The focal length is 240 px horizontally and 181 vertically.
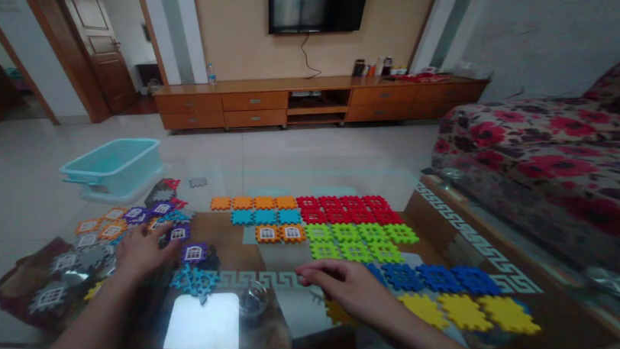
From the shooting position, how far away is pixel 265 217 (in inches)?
23.14

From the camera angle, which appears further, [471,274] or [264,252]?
[264,252]

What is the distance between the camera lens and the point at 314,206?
642 mm

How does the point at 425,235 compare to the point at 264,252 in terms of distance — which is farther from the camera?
the point at 425,235

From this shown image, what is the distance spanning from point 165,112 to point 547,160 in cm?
219.2

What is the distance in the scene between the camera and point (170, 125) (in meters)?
1.823

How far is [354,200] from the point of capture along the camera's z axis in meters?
0.682

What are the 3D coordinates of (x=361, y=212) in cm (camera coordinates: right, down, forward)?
(11.3, 11.6, 64.6)

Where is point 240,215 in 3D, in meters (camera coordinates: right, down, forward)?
(-0.170, 0.132, 0.578)

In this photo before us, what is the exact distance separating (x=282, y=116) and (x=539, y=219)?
1.491 m

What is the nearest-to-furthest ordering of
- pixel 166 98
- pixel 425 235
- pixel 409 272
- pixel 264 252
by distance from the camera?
pixel 409 272 < pixel 264 252 < pixel 425 235 < pixel 166 98

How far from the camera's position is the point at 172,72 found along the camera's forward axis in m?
1.723

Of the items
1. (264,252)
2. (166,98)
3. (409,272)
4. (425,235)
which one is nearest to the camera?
(409,272)

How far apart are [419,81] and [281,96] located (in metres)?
1.083

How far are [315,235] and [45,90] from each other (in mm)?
2876

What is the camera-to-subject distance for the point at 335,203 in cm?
66.2

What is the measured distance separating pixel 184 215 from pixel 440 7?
8.196ft

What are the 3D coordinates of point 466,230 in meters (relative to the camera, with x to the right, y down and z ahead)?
(0.325, 0.152, 0.653)

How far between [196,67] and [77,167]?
167.6cm

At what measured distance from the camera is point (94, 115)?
1996 millimetres

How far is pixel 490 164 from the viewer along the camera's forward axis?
3.840 feet

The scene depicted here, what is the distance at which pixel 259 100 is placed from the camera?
171.4cm

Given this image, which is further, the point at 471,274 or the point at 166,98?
the point at 166,98
